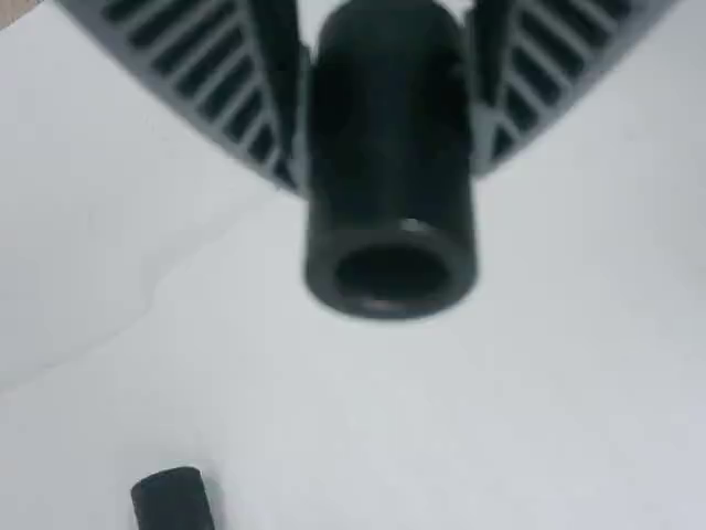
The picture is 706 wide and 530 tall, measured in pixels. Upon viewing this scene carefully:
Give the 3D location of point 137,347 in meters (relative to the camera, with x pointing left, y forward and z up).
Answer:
(0.107, 0.256, -0.046)

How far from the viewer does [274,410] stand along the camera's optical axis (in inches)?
10.81

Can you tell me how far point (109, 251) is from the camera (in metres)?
0.24

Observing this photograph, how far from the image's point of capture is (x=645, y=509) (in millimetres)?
321

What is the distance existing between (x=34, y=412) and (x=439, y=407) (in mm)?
215

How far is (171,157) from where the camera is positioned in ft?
0.79

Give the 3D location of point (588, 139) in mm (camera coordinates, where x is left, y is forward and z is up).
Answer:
(-134, 278, 65)

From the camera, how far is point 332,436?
28.2cm

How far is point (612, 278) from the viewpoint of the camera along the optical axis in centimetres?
29.7

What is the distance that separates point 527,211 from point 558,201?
0.02 m

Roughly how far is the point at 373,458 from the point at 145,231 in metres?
0.18

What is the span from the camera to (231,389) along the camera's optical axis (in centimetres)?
26.8

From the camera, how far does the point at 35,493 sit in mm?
261

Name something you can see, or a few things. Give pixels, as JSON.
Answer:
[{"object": "black tubular sleeve", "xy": [389, 166]}]

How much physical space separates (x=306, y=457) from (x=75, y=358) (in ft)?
0.43
